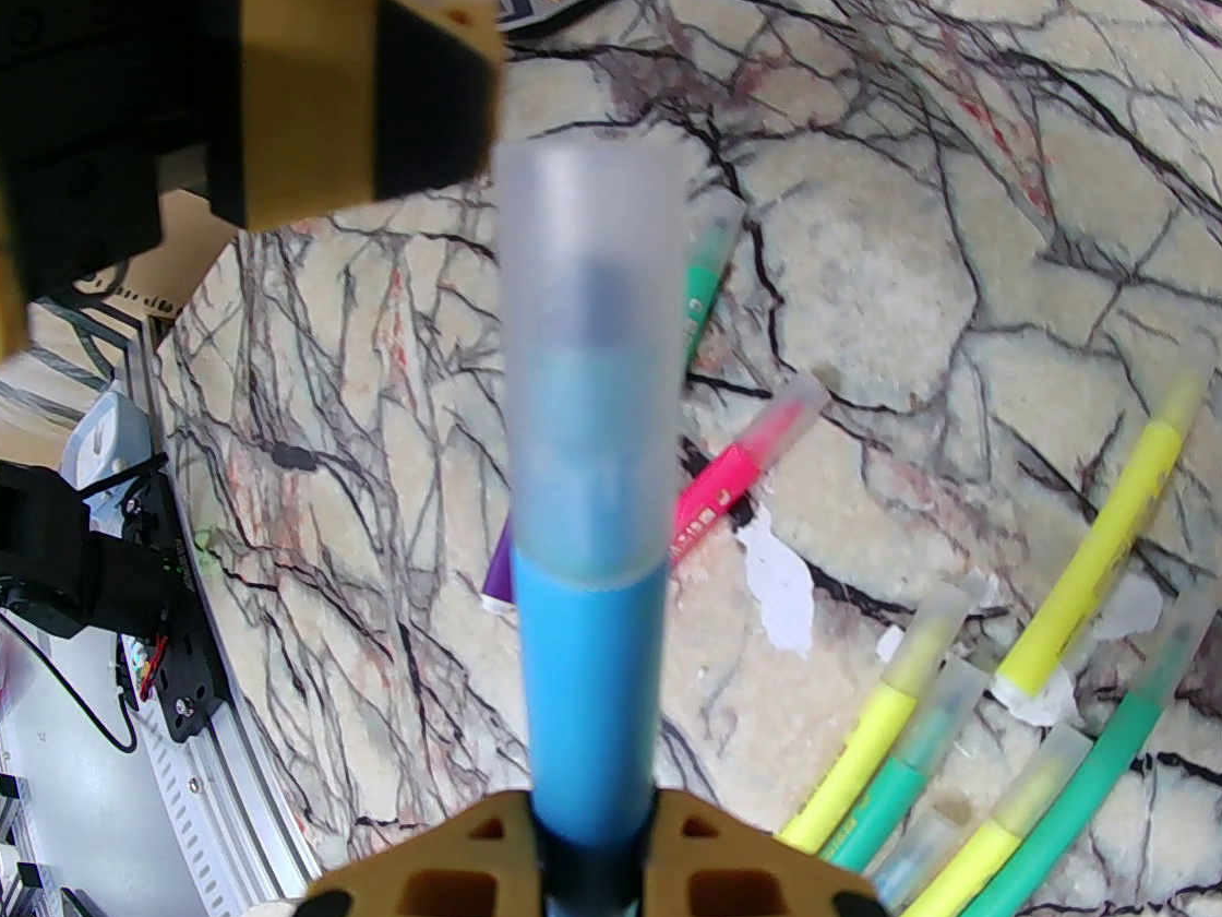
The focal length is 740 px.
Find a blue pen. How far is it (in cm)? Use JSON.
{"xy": [590, 215], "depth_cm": 4.8}
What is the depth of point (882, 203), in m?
0.26
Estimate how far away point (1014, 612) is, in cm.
19.1
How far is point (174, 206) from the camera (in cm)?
56.7
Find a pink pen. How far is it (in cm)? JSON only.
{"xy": [793, 408], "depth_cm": 24.5}
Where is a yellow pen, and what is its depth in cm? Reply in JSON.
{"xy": [1075, 599], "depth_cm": 17.1}
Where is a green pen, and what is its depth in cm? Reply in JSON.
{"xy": [1065, 820], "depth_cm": 14.8}
